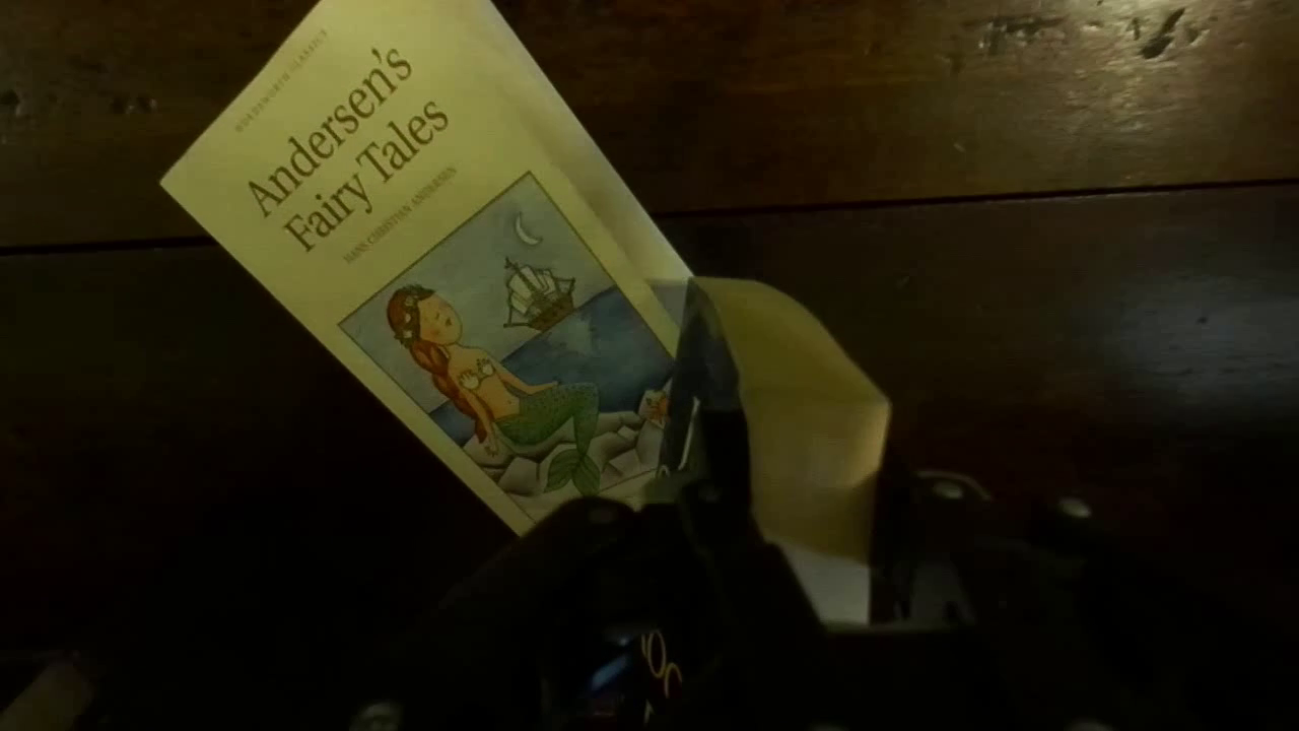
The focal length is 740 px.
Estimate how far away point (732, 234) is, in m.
0.273
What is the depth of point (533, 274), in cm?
26.4
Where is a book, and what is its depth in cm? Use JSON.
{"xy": [399, 181], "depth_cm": 25.3}
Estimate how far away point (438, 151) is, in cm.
24.7
